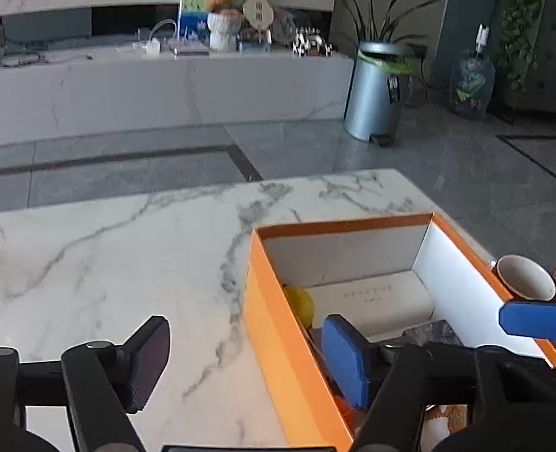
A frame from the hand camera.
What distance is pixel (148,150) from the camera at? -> about 1.594 metres
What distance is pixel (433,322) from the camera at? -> about 0.459 metres
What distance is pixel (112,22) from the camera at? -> about 1.691 metres
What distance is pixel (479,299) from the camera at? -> about 0.410 metres
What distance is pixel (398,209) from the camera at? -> about 0.700 metres
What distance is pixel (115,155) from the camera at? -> about 1.537 metres
